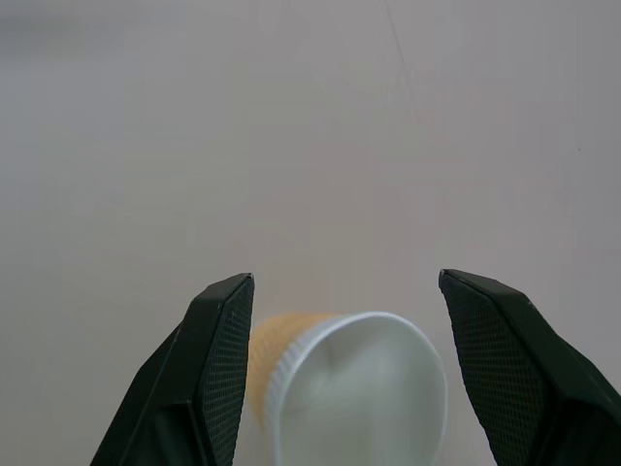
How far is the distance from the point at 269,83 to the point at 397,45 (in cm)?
10.0

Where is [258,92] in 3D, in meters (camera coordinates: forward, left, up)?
(0.201, 0.025, 0.073)

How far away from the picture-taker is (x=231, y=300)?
8.0 centimetres

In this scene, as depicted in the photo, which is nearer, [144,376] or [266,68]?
[144,376]

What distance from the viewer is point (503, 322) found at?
71mm

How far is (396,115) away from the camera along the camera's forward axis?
0.806 ft

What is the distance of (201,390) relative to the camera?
2.42 inches

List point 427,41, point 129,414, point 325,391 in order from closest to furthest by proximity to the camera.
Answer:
1. point 129,414
2. point 325,391
3. point 427,41

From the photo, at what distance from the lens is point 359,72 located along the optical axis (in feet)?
0.76

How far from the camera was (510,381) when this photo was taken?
0.07 metres

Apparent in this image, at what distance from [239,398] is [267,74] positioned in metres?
0.17

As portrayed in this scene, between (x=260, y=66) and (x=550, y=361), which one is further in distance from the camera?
(x=260, y=66)

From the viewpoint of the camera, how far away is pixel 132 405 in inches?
2.36

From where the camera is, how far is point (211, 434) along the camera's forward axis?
0.211 feet

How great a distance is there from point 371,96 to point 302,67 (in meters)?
0.05

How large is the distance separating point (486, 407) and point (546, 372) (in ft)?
0.07

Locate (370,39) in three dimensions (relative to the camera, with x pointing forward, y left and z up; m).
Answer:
(0.238, -0.040, 0.120)

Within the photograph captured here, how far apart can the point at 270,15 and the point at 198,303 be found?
7.28 inches

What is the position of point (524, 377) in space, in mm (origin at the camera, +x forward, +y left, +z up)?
(65, -37, -25)

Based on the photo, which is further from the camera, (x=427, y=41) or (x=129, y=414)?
(x=427, y=41)

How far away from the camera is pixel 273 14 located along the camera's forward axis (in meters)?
0.21

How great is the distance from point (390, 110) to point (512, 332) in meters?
0.20

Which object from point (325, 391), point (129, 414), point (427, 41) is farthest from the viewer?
point (427, 41)
